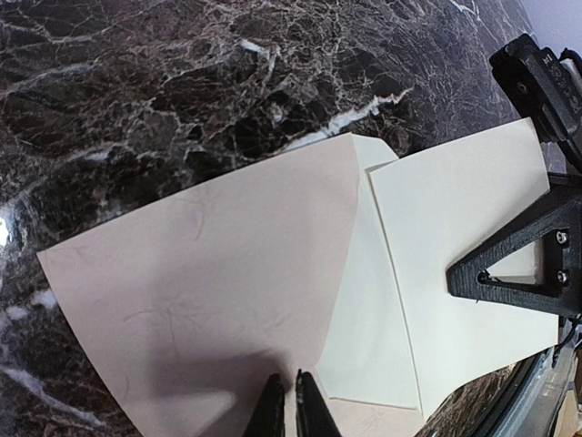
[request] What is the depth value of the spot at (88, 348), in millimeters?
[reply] 68 millimeters.
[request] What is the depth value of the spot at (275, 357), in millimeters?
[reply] 95 millimeters.
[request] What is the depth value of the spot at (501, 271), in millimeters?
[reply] 131 millimeters.
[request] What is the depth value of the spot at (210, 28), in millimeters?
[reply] 89 millimeters.
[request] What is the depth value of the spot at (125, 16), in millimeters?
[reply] 75 millimeters.
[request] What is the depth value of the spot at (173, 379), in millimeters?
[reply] 79 millimeters.
